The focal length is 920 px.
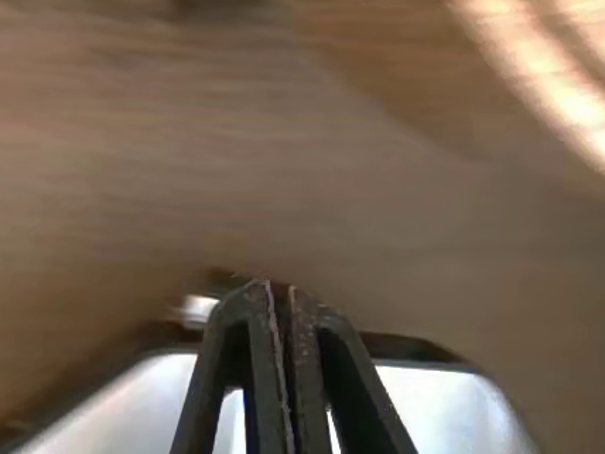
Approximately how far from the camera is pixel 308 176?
2.999ft

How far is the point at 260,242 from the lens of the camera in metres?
0.913

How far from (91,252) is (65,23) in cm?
20.7

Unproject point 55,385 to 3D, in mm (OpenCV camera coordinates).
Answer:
(-244, 155, 877)

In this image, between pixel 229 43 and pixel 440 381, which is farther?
pixel 229 43

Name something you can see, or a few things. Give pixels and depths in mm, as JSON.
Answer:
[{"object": "round table", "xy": [542, 64], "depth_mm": 271}]

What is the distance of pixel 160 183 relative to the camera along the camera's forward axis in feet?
2.863

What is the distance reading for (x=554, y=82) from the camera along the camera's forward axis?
0.894 feet

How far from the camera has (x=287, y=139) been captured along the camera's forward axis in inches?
35.53

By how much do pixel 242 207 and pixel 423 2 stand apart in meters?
0.634

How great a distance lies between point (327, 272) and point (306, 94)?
17.5cm

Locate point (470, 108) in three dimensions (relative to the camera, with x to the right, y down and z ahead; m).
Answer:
(0.052, -0.037, 0.310)

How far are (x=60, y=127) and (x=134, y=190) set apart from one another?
8.9cm

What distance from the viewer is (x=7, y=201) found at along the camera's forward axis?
0.835m

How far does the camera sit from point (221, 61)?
87.2 centimetres

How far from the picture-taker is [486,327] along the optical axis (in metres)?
0.998
